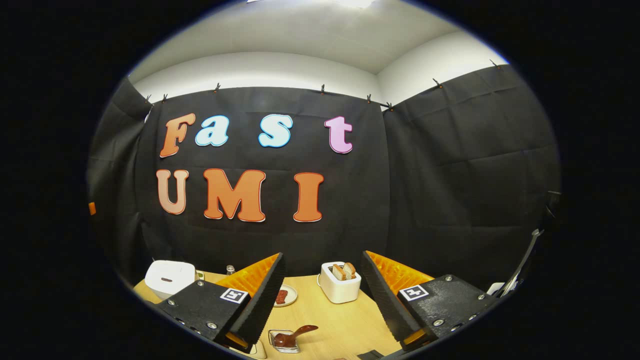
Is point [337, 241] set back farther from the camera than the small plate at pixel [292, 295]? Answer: Yes.
